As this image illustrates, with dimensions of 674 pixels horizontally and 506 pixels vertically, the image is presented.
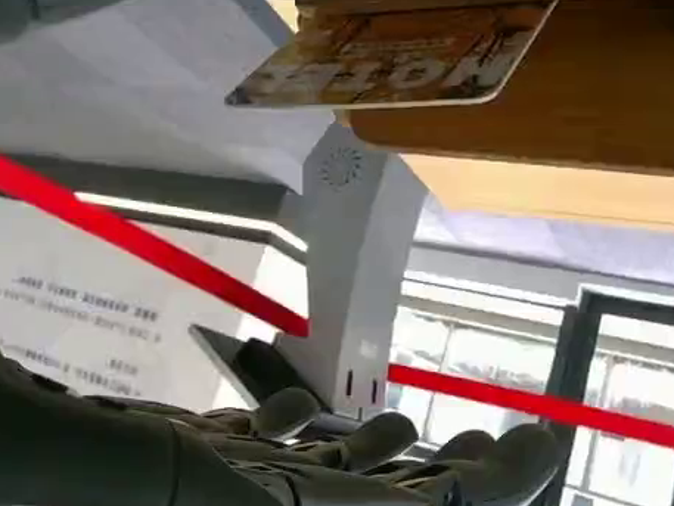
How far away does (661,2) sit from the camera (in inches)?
5.20

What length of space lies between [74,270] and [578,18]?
377.6cm

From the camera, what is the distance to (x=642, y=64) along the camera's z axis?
12.9 cm

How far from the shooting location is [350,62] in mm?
122

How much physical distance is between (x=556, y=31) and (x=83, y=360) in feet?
11.685

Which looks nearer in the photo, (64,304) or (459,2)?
(459,2)

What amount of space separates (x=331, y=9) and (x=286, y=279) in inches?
109.64

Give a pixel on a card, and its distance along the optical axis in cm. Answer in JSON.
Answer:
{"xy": [390, 56], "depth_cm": 11.9}

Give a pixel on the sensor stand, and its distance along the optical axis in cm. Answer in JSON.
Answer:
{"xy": [356, 282], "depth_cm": 120.0}

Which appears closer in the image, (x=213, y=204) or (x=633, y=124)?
(x=633, y=124)

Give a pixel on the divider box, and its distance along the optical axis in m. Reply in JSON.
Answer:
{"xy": [668, 44], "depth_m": 0.128}

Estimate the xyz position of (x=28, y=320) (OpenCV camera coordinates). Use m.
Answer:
(-1.726, 0.385, 3.686)

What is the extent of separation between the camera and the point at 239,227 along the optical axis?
2.930 m

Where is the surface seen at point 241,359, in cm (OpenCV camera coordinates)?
(-16.8, 19.0, 114.5)

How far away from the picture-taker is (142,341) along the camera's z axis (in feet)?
10.530

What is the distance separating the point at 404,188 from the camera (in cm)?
132.1

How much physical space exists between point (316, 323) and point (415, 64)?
1.116 meters

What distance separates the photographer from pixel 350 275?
121.0 centimetres

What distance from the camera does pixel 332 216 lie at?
4.179ft

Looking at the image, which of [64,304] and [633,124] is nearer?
[633,124]
